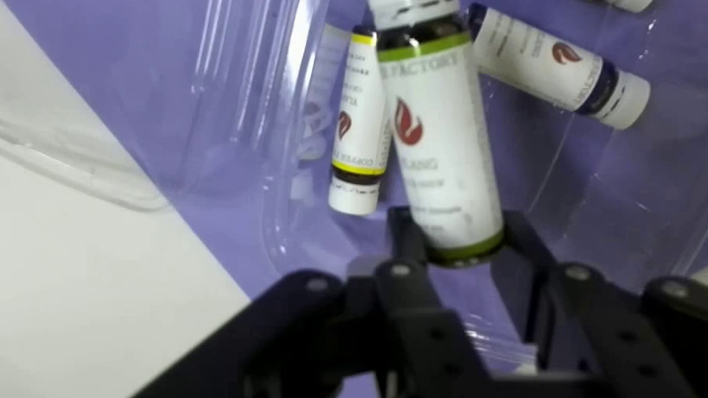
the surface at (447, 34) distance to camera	14 centimetres
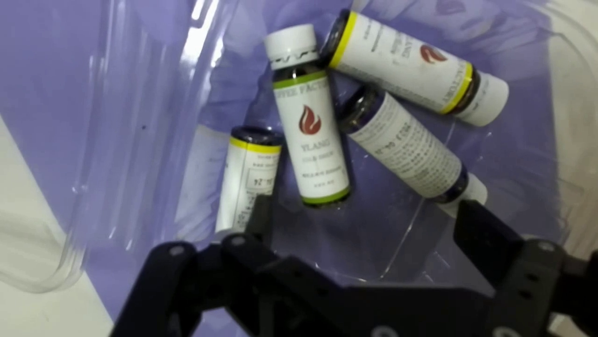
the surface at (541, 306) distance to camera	8 centimetres
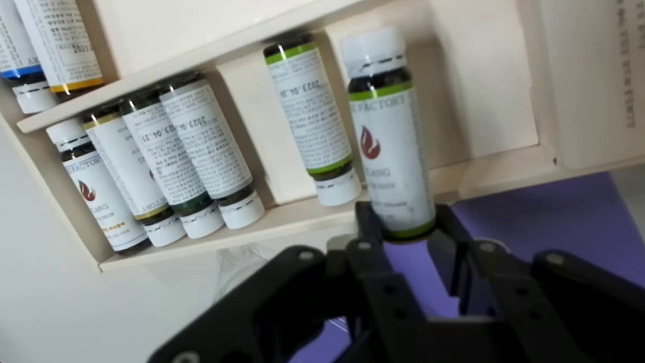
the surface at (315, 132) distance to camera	18 centimetres
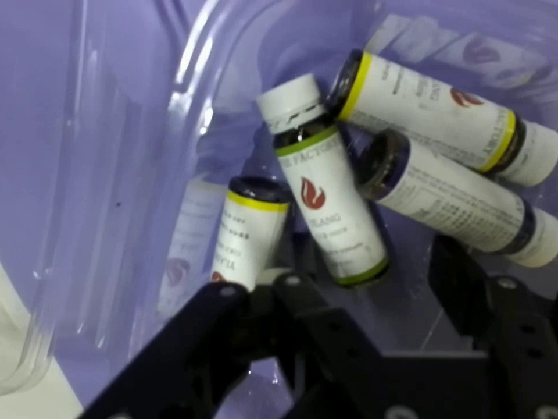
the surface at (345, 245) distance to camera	15 centimetres
